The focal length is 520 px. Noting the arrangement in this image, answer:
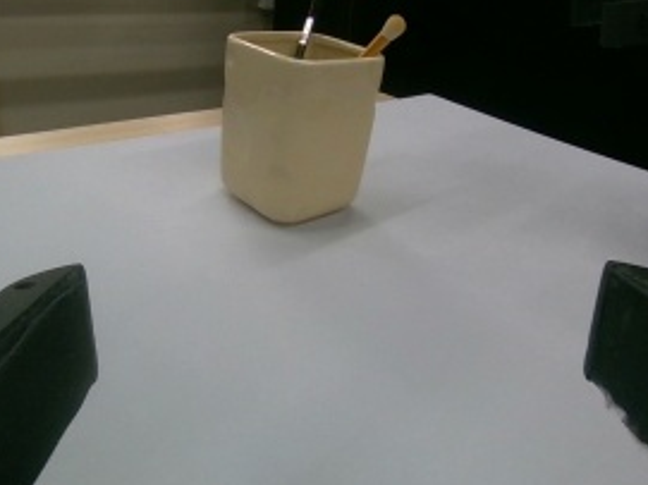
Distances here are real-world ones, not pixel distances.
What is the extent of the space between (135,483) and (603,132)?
1088 millimetres

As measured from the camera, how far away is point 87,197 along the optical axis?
34.7cm

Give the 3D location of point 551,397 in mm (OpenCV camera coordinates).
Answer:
(107, 74, 252)

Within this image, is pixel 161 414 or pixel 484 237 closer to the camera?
pixel 161 414

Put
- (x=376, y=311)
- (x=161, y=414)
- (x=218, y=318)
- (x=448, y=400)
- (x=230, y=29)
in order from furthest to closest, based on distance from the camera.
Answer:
(x=230, y=29) → (x=376, y=311) → (x=218, y=318) → (x=448, y=400) → (x=161, y=414)

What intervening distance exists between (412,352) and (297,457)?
0.089 m

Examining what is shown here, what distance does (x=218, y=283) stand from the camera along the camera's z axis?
288mm

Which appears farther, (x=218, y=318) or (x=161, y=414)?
(x=218, y=318)

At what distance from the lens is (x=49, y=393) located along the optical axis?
70 millimetres

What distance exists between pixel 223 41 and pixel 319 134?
1598 millimetres

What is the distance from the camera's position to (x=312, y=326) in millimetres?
269

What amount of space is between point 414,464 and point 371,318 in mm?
90

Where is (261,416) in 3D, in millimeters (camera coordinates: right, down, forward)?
(-26, 73, 214)

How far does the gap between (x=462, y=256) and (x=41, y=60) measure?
4.628 ft

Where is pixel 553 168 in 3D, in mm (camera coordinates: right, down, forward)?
(227, -73, 531)

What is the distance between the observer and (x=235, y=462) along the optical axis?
0.193 meters

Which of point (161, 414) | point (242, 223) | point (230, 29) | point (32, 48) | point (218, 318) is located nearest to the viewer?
point (161, 414)

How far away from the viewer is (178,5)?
1.577 meters

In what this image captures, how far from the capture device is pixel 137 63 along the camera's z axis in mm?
1563

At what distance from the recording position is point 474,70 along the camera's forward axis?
1.223m

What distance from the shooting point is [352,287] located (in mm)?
304

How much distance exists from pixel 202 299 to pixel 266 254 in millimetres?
61

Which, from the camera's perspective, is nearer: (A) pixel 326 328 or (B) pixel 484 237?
(A) pixel 326 328
